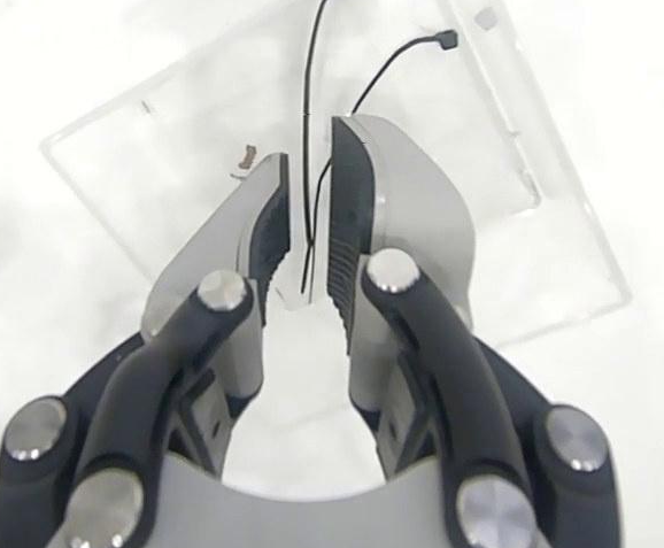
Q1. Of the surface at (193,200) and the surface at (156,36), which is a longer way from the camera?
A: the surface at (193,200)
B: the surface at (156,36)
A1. A

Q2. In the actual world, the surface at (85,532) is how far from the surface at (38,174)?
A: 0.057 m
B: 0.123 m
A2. B

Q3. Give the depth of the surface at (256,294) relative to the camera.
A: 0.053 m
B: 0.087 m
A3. B

